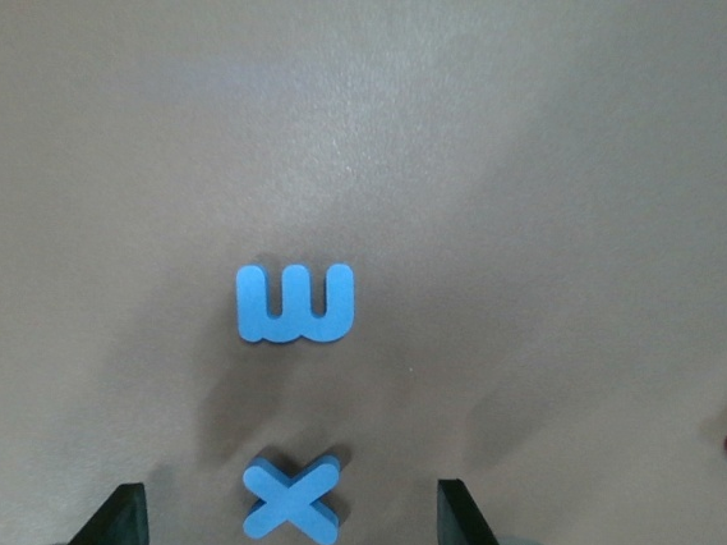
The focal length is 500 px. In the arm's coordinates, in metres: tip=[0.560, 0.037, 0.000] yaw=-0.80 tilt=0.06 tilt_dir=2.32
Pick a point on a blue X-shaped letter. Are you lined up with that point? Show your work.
Blue X-shaped letter: at (291, 497)
Where the gripper would land: (293, 489)
Offset right in the picture ≈ 0.000 m
Offset up in the picture ≈ 0.000 m
Picture right, in the arm's axes = (cos(yaw), sin(yaw)) = (cos(-0.80), sin(-0.80)) = (0.697, -0.717)
Picture up, in the arm's axes = (-sin(yaw), cos(yaw)) = (0.717, 0.697)
Move = offset right * picture right + offset up * picture up = 0.000 * (0.697, -0.717) + 0.000 * (0.717, 0.697) = (0.000, 0.000) m
New position = tip + move = (0.560, 0.037) + (0.000, 0.000) = (0.560, 0.037) m
Length of the move = sqrt(0.000^2 + 0.000^2) = 0.000 m
Lined up (within 0.02 m)? 0.000 < 0.02, so yes
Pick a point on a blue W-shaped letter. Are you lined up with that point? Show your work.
Blue W-shaped letter: at (294, 303)
Where the gripper would land: (293, 489)
Offset right in the picture ≈ 0.002 m
Offset up in the picture ≈ 0.062 m
Picture right, in the arm's axes = (cos(yaw), sin(yaw)) = (cos(-0.80), sin(-0.80)) = (0.697, -0.717)
Picture up, in the arm's axes = (-sin(yaw), cos(yaw)) = (0.717, 0.697)
Move = offset right * picture right + offset up * picture up = 0.002 * (0.697, -0.717) + 0.062 * (0.717, 0.697) = (0.046, 0.042) m
New position = tip + move = (0.560, 0.037) + (0.046, 0.042) = (0.606, 0.079) m
Length of the move = sqrt(0.046^2 + 0.042^2) = 0.062 m
Lined up (within 0.02 m)? 0.062 >= 0.02, so no
